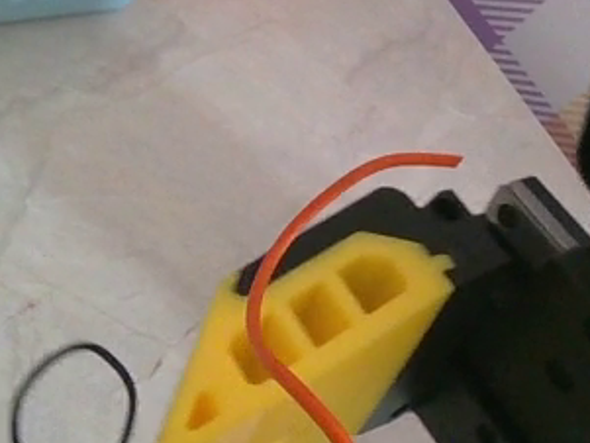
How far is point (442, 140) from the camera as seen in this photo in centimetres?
53.2

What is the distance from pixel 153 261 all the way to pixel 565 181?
15.53 inches

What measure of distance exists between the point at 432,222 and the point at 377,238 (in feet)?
0.038

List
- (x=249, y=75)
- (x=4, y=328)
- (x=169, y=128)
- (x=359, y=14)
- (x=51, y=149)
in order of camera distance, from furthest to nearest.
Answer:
(x=359, y=14)
(x=249, y=75)
(x=169, y=128)
(x=51, y=149)
(x=4, y=328)

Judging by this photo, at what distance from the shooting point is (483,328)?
160 mm

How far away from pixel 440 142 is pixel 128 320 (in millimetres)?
287

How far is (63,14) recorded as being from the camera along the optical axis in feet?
1.243

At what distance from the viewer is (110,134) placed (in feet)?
1.188

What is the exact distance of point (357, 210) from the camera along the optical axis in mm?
145

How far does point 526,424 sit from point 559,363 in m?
0.018

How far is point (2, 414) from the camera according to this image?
26.9 centimetres

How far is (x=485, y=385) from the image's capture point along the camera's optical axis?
0.537ft

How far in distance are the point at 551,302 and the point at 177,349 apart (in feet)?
0.678

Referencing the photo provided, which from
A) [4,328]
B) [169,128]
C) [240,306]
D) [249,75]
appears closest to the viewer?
[240,306]

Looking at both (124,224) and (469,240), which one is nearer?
(469,240)

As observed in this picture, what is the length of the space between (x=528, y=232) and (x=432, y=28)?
488 millimetres

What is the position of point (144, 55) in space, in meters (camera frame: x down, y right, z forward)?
(-0.085, -0.076, 0.402)

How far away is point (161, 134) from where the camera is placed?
38.0 centimetres

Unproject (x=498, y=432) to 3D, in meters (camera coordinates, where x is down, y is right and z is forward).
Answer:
(0.045, 0.043, 0.160)

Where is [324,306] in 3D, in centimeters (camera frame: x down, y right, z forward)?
(1.5, 0.5, 13.7)

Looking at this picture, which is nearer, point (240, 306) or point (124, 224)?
point (240, 306)

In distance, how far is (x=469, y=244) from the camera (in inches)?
5.62

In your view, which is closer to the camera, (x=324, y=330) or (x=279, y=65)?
(x=324, y=330)
